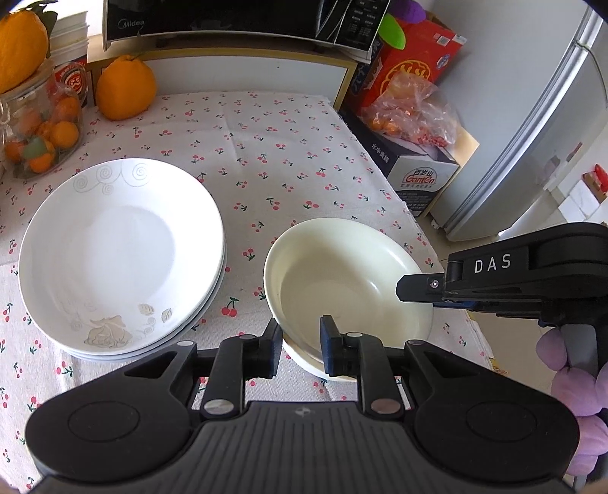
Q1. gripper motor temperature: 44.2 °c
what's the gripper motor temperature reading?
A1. 44.2 °c

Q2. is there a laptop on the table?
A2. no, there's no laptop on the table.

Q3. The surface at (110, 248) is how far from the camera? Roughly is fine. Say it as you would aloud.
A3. Nineteen centimetres

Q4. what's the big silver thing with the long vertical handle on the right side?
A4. a fridge

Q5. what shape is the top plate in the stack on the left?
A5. round

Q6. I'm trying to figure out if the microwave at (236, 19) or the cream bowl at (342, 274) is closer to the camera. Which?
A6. The cream bowl

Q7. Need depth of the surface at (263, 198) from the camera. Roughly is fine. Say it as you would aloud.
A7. Twenty-nine centimetres

